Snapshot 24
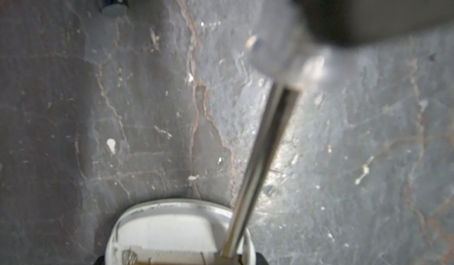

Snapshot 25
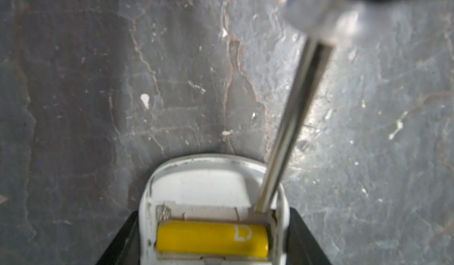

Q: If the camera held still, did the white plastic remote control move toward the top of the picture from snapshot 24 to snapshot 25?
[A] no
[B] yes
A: [B] yes
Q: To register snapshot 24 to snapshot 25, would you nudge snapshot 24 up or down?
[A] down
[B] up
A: [B] up
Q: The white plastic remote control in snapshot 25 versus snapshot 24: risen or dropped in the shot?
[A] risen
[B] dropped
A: [A] risen
